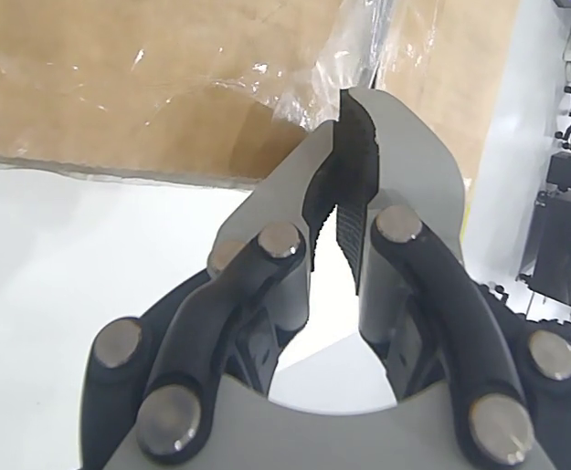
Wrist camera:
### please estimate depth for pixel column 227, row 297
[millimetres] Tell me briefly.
82 millimetres or so.

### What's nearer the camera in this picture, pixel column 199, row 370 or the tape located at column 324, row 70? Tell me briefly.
Pixel column 199, row 370.

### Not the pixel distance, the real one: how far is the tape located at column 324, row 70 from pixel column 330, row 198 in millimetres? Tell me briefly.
Looks like 47 millimetres.

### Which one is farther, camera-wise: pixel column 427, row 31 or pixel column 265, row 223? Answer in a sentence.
My answer is pixel column 427, row 31.

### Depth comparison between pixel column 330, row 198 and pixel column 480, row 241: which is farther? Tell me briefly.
Looks like pixel column 480, row 241.

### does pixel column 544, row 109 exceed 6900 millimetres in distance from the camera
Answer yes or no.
no

